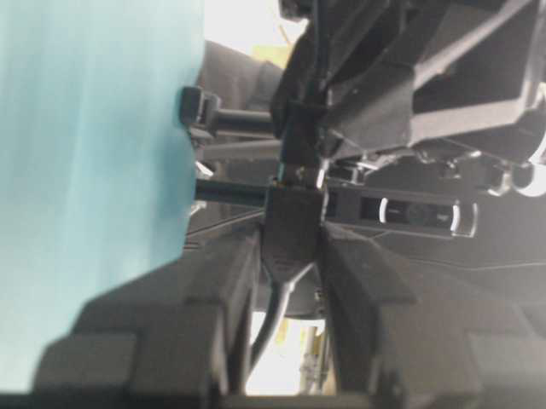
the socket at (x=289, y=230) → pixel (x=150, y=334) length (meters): 0.088
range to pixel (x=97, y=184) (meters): 0.363
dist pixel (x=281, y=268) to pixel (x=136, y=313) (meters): 0.085
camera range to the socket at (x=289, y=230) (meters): 0.159
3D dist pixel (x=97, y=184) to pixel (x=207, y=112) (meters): 0.171
